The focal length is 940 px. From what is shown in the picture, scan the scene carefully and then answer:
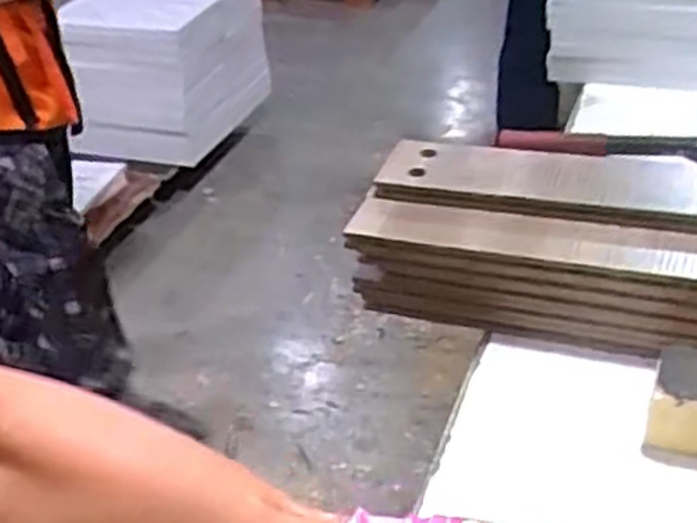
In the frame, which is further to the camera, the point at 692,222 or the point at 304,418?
the point at 304,418

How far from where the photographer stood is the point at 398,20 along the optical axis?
9.500 feet

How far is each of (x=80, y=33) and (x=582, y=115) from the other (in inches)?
67.65

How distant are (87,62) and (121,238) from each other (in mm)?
461

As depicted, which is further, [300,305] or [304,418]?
[300,305]

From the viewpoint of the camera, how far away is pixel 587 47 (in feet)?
3.30

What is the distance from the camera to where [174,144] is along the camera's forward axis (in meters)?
2.52

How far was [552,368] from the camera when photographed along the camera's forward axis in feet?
2.15

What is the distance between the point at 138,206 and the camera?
2508 millimetres

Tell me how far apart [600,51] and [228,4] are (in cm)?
147.8

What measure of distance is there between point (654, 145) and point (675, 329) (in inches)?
9.77

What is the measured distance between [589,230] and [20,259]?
1219mm

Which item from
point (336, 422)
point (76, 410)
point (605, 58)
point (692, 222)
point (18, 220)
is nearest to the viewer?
point (76, 410)

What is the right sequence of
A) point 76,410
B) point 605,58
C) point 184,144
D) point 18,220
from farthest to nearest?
point 184,144 > point 18,220 > point 605,58 > point 76,410

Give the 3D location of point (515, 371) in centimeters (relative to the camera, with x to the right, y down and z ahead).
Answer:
(11.9, 7.9, 66.5)

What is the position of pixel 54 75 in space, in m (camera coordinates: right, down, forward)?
(-0.492, -0.312, 1.595)

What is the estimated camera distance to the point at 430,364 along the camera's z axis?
191.0 cm

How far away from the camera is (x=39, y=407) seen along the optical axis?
37.8 centimetres

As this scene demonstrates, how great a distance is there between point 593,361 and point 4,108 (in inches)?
45.09

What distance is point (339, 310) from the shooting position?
215.8cm

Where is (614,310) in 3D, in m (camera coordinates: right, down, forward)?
(0.184, 0.034, 0.640)

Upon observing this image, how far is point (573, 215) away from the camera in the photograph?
0.66 m

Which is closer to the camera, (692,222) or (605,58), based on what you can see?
(692,222)
